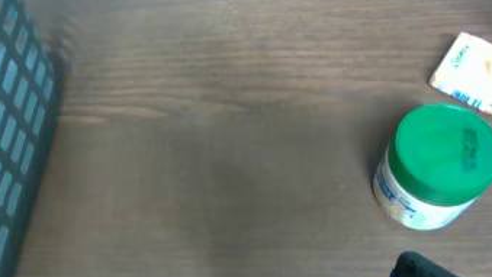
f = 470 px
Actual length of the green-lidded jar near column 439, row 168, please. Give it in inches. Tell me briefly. I'd guess 3.8 in.
